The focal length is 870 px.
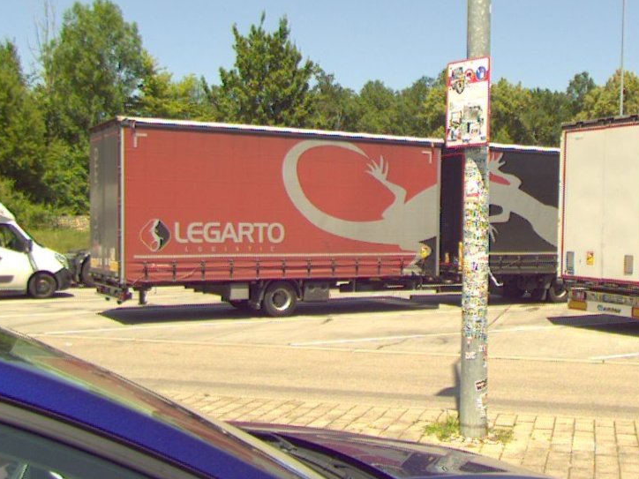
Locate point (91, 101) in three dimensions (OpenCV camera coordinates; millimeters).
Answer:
(-10516, -6132, 41082)

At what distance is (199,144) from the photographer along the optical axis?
59.9 feet

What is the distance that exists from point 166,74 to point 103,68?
321 cm

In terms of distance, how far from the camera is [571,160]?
681 inches

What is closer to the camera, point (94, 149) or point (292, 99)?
point (94, 149)

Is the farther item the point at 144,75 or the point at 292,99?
the point at 292,99

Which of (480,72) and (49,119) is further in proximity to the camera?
(49,119)

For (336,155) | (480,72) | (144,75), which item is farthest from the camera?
(144,75)

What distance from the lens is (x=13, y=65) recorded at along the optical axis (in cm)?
4507

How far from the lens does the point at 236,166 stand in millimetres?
18634

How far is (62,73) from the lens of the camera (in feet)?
154

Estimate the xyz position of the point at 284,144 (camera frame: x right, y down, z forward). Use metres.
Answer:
(-0.75, -2.00, 19.19)

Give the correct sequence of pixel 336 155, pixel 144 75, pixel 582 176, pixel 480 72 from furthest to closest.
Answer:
pixel 144 75 > pixel 336 155 > pixel 582 176 > pixel 480 72

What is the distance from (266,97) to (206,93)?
393cm

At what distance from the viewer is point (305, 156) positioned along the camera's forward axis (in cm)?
1941

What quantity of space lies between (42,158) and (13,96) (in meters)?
3.40

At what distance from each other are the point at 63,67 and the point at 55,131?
18.6ft

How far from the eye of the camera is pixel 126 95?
43.3 meters

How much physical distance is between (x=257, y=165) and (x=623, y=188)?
25.0 ft

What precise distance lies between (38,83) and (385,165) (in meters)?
33.5

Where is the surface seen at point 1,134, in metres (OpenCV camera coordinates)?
(-13.29, -4.20, 37.21)

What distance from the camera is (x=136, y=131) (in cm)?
1765

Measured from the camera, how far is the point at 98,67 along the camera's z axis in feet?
135
